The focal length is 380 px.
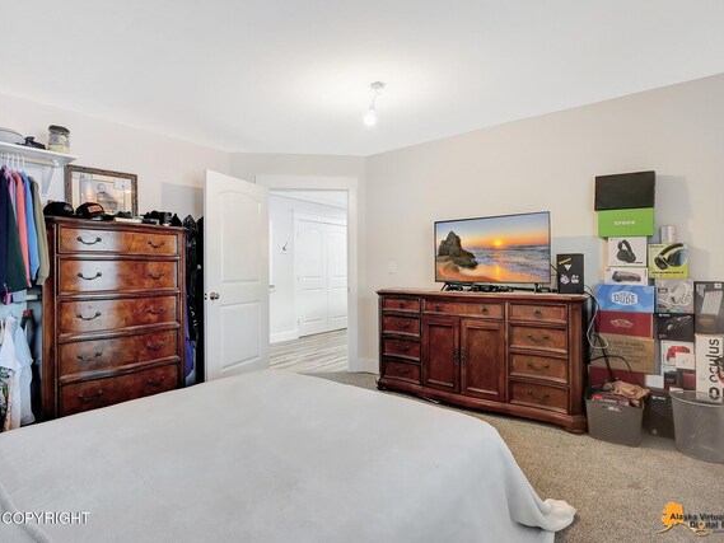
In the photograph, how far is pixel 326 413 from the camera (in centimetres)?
137

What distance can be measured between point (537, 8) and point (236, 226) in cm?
282

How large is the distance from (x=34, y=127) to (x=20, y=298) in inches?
51.7

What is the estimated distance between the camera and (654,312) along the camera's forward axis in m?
2.62

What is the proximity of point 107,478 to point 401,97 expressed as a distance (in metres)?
2.76

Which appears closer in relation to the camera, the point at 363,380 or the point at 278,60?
the point at 278,60

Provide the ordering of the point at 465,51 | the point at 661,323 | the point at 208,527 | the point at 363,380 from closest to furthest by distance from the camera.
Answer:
1. the point at 208,527
2. the point at 465,51
3. the point at 661,323
4. the point at 363,380

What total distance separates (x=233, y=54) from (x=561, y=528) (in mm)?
2869

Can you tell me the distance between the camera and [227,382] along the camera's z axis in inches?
70.8

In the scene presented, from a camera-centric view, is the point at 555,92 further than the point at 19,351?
Yes

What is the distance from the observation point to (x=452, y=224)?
344cm

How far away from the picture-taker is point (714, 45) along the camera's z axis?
2167mm

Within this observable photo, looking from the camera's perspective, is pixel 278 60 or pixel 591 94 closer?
pixel 278 60

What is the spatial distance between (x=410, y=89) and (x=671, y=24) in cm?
144

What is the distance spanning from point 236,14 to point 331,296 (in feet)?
18.5

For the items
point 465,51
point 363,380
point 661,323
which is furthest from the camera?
point 363,380

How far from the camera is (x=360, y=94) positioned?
2758 mm

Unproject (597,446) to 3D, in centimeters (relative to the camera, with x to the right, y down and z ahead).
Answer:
(148, 111, 240)

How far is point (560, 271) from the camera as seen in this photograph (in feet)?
9.47

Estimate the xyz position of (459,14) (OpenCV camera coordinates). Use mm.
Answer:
(483, -1269, 1873)

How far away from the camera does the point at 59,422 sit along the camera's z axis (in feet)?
4.30

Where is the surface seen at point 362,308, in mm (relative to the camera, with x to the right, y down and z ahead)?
(-2, 413, 4239)

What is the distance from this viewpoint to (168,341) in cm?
287
